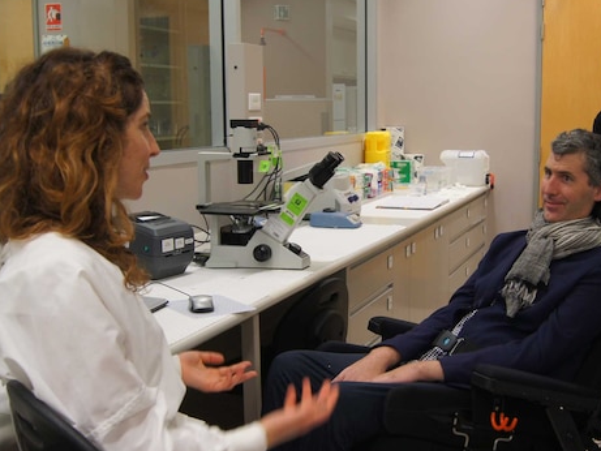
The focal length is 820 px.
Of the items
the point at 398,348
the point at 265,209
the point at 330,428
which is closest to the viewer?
the point at 330,428

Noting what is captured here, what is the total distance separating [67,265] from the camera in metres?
1.13

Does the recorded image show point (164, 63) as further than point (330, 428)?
Yes

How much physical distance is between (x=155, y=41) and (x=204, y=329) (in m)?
2.47

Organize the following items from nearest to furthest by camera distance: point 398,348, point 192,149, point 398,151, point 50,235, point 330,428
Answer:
1. point 50,235
2. point 330,428
3. point 398,348
4. point 192,149
5. point 398,151

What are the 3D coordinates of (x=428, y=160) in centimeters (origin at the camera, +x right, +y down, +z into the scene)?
(88, -44, 559)

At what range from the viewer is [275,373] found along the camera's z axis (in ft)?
7.16

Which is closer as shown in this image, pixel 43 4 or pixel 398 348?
pixel 398 348

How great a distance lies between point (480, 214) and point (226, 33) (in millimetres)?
2231

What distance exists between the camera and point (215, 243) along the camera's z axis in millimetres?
2720

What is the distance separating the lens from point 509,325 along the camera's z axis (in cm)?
209

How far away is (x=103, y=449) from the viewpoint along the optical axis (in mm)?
1123

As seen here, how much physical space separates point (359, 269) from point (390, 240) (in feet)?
0.81

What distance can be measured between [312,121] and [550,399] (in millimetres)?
3419

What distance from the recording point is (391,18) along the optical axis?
5.56 m

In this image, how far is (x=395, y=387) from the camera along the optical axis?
176cm

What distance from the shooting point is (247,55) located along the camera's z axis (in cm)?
330

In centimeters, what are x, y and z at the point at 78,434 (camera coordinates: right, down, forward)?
(-28, 27, 108)

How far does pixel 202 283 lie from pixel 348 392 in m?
0.82

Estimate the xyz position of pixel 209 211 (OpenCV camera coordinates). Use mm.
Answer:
(-292, -44, 2697)

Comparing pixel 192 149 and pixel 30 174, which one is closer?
pixel 30 174

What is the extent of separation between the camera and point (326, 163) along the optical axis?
261 cm

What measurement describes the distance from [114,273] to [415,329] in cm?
121
